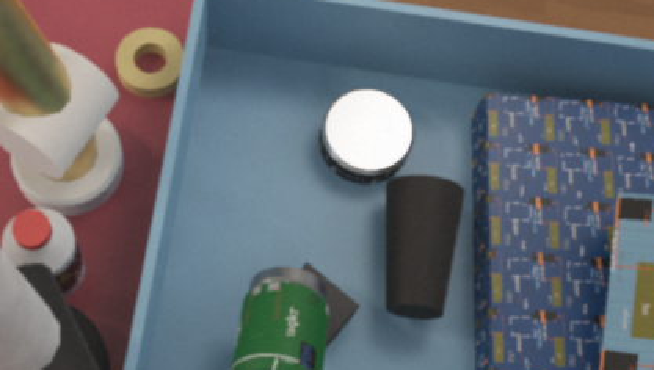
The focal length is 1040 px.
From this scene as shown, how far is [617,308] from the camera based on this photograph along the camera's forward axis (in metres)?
0.841

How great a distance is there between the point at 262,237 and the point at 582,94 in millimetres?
335

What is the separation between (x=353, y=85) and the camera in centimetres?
99.9

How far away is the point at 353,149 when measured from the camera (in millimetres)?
938

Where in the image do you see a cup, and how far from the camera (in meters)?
(421, 243), 0.884 meters

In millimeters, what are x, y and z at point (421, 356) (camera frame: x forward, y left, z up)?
(916, -81, -149)

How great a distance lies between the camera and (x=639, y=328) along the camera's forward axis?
83.1cm

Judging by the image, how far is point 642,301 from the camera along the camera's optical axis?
834 millimetres

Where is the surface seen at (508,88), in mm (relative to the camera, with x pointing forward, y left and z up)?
(1009, -173, 93)

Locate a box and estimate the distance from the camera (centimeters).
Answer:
[557,237], 90.9 centimeters

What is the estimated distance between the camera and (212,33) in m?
0.970

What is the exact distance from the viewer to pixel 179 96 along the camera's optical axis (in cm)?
84.7

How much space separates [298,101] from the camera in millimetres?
986

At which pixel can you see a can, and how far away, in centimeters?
[366, 137], 94.3 centimeters
